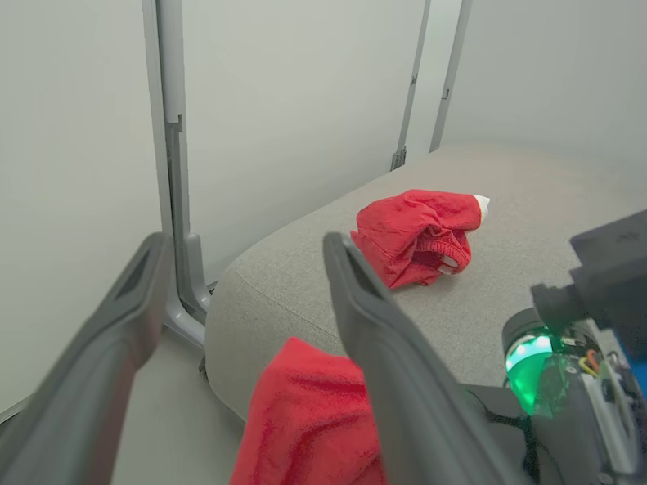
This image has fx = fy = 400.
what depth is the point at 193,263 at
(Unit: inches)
34.2 inches

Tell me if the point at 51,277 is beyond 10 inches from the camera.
yes

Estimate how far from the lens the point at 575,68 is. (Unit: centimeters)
125.5 centimeters

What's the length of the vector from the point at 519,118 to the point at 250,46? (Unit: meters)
1.011 meters

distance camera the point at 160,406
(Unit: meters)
0.749 meters

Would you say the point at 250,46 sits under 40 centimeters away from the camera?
no

